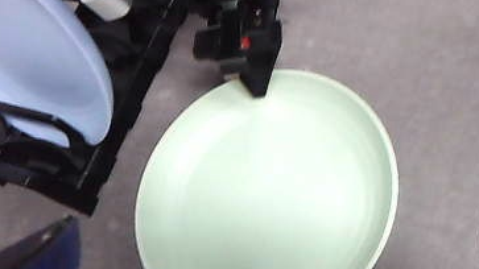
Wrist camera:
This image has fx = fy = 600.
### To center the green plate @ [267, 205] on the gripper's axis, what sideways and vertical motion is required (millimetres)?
12mm to the left / 152mm down

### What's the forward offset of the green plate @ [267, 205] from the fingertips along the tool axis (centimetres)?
28.3cm

